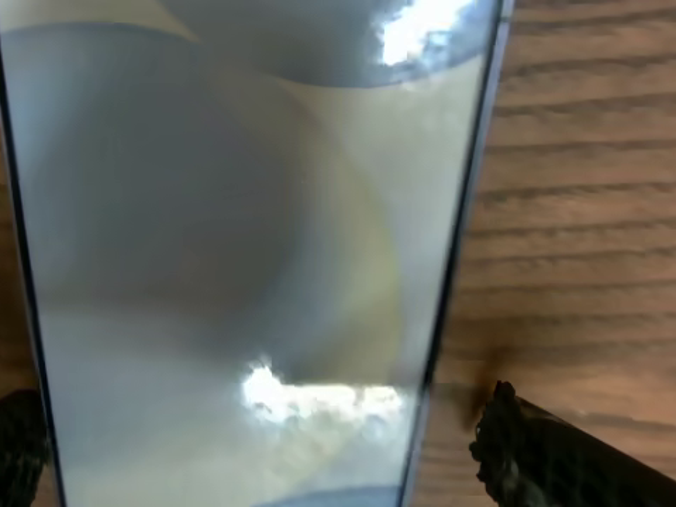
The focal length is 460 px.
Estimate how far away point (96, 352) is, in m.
0.084
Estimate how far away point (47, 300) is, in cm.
8.1
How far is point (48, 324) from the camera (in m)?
0.083
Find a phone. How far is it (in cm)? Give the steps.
Location: (242, 241)
Edge pixels: (20, 253), (458, 253)
Size in the image = 458 - 20 = 438 px
True size: about 7.6 cm
Distance from the camera = focal length * true size / size in the image = 460 * 7.6 / 438 = 8.0 cm
